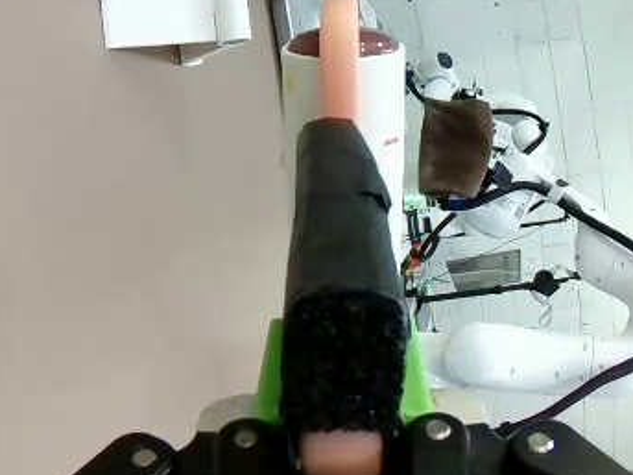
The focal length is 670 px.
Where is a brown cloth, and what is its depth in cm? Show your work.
Location: (458, 128)
Endpoints: (421, 145), (490, 150)
Apparent size = √((490 − 421)² + (150 − 145)²) = 69 px
Real size ≈ 11.1 cm
Depth = focal length × real size / apparent size = 670 × 11.1 / 69 = 107.8 cm
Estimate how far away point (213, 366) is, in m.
0.57
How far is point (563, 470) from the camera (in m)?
0.09
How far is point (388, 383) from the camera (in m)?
0.10
